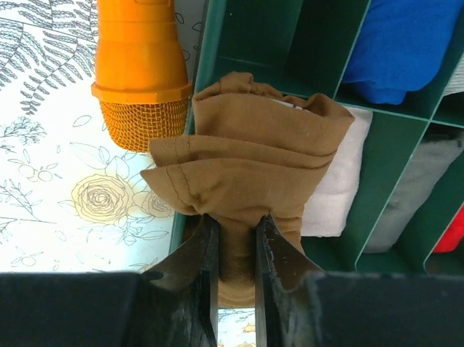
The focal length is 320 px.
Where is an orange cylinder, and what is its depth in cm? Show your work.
Pixel: (140, 88)
Edge pixels: (95, 74), (186, 74)
Apparent size = 186 - 95 = 91 px
Physical size ~ 4.2 cm
Depth = focal length * physical size / apparent size = 320 * 4.2 / 91 = 14.8 cm
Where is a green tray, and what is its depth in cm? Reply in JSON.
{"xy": [295, 56], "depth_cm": 18.3}
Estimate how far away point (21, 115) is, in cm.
18.0
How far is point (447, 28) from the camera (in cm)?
14.0
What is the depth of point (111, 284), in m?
0.033
